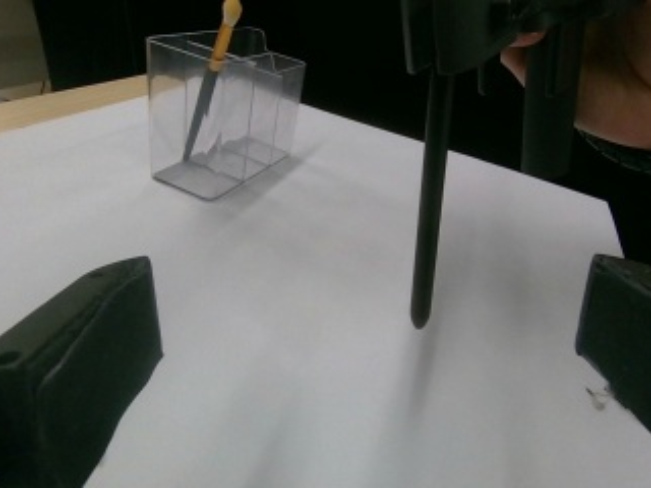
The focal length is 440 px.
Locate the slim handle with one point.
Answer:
(430, 204)

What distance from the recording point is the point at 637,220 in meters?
0.754

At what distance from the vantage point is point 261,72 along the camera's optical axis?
0.314 metres

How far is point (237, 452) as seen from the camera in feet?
0.571

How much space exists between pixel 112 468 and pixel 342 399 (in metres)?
0.097

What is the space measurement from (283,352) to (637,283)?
0.172 meters

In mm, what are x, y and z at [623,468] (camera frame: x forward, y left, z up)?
(205, -139, -105)

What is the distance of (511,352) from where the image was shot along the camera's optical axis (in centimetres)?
25.4

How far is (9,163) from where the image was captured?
31.4 centimetres

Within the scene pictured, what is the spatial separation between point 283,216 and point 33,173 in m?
0.180

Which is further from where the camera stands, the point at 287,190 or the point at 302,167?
the point at 302,167

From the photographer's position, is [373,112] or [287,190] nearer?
[287,190]

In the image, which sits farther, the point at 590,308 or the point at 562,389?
the point at 562,389

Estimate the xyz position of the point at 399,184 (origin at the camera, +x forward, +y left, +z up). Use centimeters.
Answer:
(41.3, -6.9, 5.6)

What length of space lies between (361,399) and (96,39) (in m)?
1.320

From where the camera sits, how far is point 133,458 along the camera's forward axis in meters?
0.164

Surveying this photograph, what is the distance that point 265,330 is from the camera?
0.231 m

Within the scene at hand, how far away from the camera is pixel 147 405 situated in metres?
0.183

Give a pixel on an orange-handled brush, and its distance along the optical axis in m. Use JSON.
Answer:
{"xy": [210, 78], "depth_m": 0.279}
